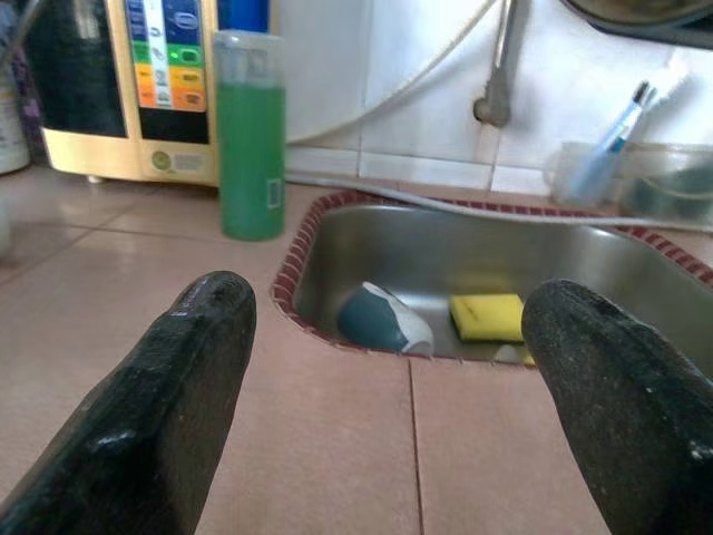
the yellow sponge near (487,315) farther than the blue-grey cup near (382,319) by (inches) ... 3.9
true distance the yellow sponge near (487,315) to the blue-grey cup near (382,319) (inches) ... 6.7
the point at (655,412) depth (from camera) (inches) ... 2.5
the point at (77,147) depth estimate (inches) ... 17.9
